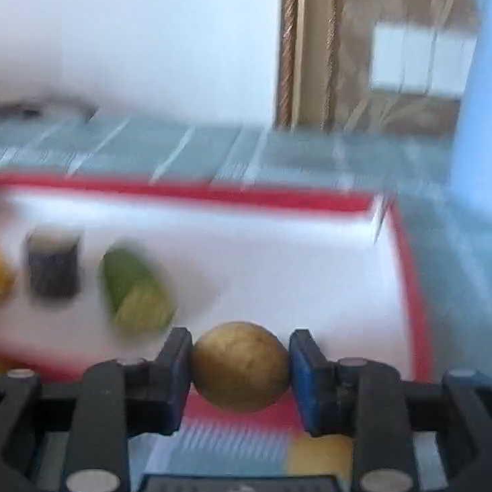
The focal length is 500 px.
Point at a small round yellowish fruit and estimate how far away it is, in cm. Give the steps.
Location: (240, 365)
Opposite edges: (238, 320), (243, 413)
Size in the image = sqrt((243 - 238)^2 + (413 - 320)^2) = 93 px
Real size ≈ 2.6 cm
Depth = focal length * real size / size in the image = 500 * 2.6 / 93 = 14.0 cm
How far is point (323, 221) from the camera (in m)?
0.359
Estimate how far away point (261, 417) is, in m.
0.197
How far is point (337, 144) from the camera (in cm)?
60.0
